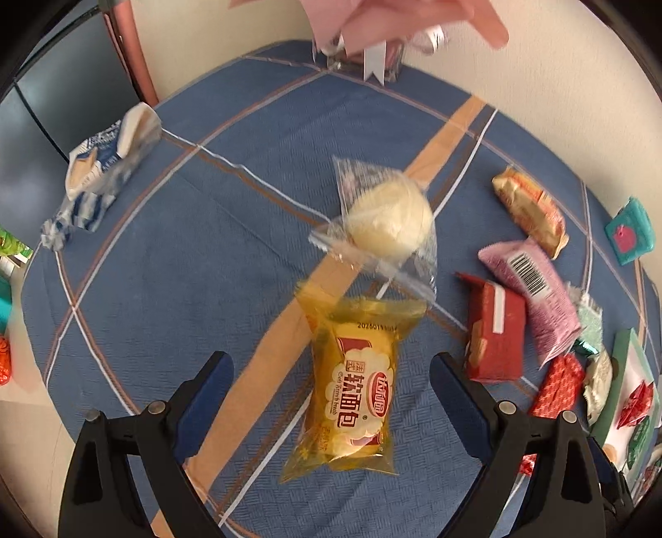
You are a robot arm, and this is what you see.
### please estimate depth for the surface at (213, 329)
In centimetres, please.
The surface at (213, 329) has a depth from the camera of 15.5 cm.

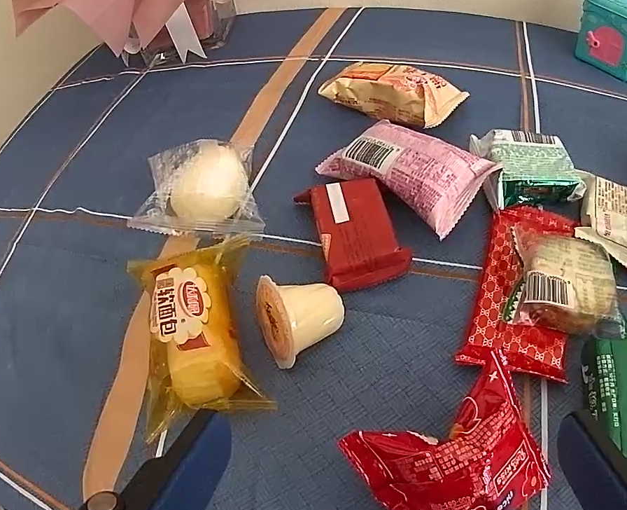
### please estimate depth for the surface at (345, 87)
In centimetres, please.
The surface at (345, 87) has a depth from the camera of 31.5 cm.

